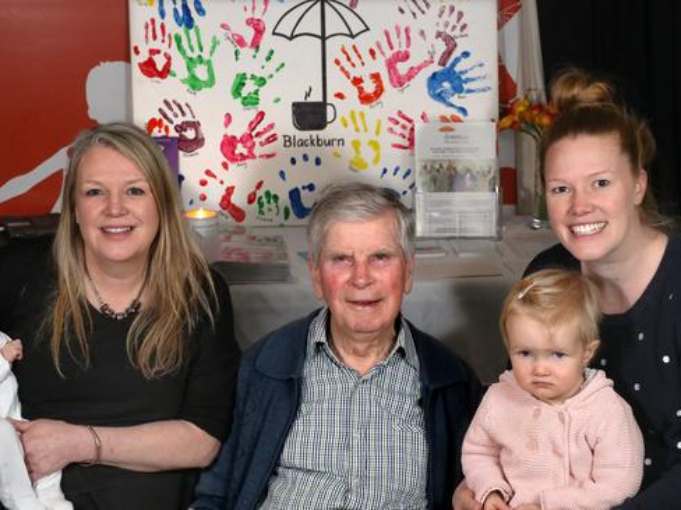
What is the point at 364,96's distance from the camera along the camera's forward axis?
321 centimetres

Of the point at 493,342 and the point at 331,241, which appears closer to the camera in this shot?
the point at 331,241

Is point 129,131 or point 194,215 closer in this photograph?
point 129,131

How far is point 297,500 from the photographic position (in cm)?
198

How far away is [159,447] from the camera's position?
2076mm

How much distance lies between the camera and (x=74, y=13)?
320 centimetres

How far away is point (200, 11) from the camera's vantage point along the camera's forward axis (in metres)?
3.14

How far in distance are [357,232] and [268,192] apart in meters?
1.25

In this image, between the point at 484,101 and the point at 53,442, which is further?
the point at 484,101

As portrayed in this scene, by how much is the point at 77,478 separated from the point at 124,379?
0.70 feet

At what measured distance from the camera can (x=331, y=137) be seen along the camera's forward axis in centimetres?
321

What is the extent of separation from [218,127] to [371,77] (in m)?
0.48

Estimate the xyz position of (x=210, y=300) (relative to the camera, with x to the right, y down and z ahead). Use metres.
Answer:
(-0.27, 0.09, 2.19)

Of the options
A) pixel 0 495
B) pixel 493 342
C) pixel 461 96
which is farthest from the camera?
pixel 461 96

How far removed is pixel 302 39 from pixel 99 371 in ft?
4.65

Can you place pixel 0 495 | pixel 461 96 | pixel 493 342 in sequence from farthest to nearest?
pixel 461 96 → pixel 493 342 → pixel 0 495

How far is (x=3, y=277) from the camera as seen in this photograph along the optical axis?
2196 mm

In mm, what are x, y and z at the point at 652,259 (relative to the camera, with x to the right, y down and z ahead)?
(573, 9, 1994)

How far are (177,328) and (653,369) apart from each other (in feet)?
2.98

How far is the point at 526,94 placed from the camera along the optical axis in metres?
3.29

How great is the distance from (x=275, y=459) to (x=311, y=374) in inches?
7.0

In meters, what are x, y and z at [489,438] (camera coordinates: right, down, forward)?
(0.27, 0.33, 1.95)

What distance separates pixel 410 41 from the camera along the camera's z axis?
3211mm
